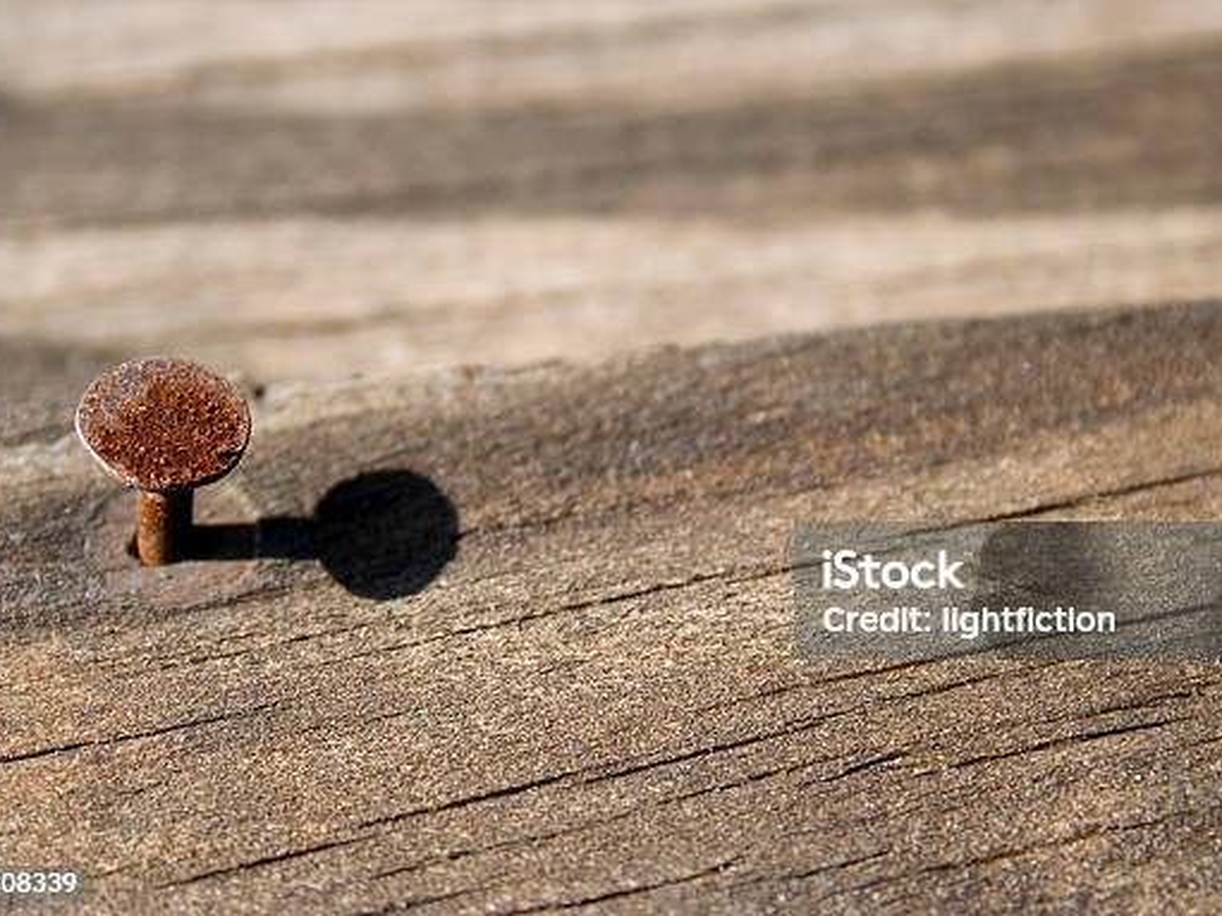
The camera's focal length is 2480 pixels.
the rusty nail camera depth: 13.3 cm.
larger camera distance the spot at pixel (1220, 240) or the spot at pixel (326, 637): The spot at pixel (1220, 240).
the spot at pixel (945, 685) camera depth: 13.4 cm.
lens-to-spot at pixel (429, 460) distance: 14.5 cm.
